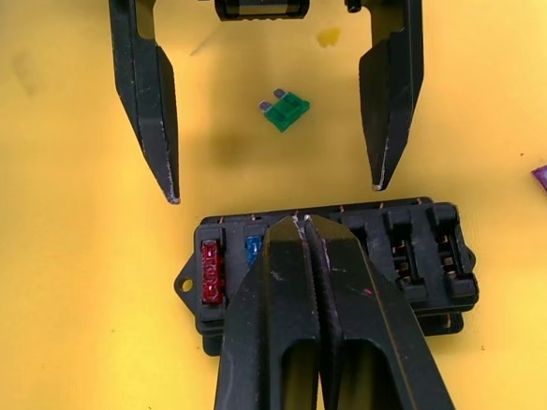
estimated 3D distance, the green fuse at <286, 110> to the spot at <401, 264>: 0.09 m
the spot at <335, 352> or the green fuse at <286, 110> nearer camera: The spot at <335, 352>
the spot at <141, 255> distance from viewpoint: 0.15 m
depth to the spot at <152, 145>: 0.12 m
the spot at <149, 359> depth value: 0.13 m
